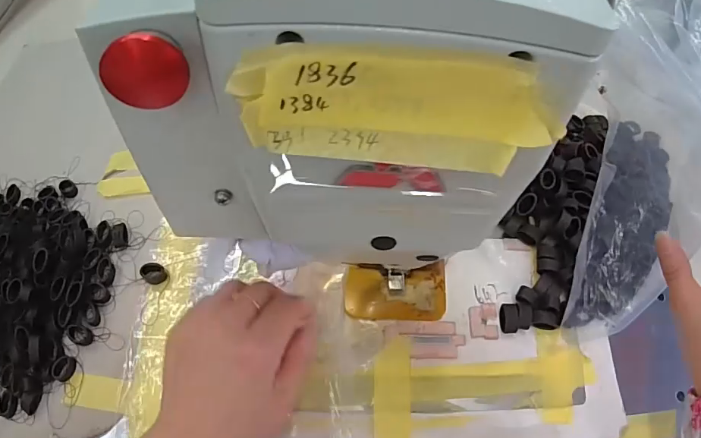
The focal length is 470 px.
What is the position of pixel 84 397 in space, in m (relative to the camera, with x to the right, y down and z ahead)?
(-0.202, 0.121, 0.285)

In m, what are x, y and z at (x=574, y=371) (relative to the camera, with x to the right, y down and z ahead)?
(0.162, 0.110, 0.298)

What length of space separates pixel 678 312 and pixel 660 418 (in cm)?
11.2

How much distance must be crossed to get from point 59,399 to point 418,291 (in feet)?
0.953

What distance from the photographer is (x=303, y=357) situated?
0.843 feet

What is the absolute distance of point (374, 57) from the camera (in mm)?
116

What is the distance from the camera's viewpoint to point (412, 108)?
0.128 meters

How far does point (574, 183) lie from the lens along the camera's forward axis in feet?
1.169

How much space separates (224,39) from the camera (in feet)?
0.376

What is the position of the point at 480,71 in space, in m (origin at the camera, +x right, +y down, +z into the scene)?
(0.033, -0.040, 0.117)

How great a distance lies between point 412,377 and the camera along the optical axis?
29.6 cm

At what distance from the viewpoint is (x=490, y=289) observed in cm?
33.3

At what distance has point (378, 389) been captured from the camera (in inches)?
11.47

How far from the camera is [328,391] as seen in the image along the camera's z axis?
11.22 inches
